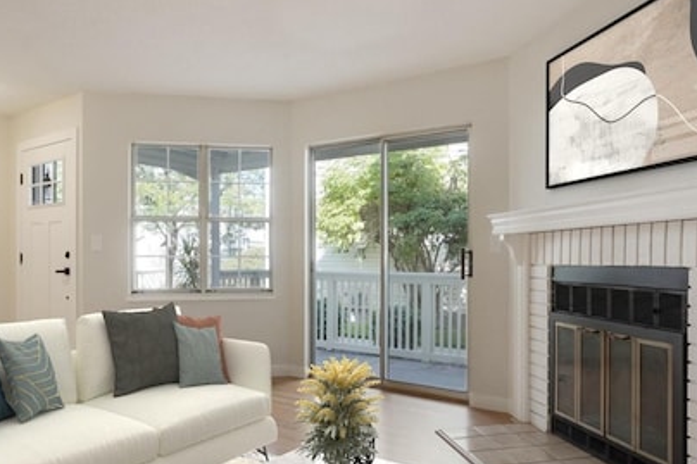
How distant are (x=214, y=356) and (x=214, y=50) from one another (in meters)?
2.10

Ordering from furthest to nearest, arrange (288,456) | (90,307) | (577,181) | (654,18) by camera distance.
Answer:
(90,307), (577,181), (654,18), (288,456)

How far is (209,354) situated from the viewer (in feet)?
9.37

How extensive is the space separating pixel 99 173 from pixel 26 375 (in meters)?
2.72

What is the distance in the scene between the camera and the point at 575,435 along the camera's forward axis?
309 cm

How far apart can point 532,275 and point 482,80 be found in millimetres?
1483

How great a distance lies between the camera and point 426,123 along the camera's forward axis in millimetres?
4213

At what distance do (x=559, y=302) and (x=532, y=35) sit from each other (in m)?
1.71

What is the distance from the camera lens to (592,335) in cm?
298

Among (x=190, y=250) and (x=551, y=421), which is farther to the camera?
(x=190, y=250)

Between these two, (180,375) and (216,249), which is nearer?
(180,375)

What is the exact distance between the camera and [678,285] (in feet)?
8.02

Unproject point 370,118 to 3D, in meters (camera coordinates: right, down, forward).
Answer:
(0.18, -0.95, 4.50)

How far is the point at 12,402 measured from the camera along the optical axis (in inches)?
86.2

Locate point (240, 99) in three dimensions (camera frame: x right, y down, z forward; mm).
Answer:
(-982, -1202, 4840)

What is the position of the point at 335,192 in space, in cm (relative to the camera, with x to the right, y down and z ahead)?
(-12, -35, 478)

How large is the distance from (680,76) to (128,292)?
13.9 feet

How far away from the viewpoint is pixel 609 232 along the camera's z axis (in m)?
2.82

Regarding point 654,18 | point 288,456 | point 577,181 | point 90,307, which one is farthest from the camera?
point 90,307

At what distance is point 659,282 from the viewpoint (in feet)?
8.36

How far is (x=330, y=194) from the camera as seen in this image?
4802 mm

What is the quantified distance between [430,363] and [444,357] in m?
0.13
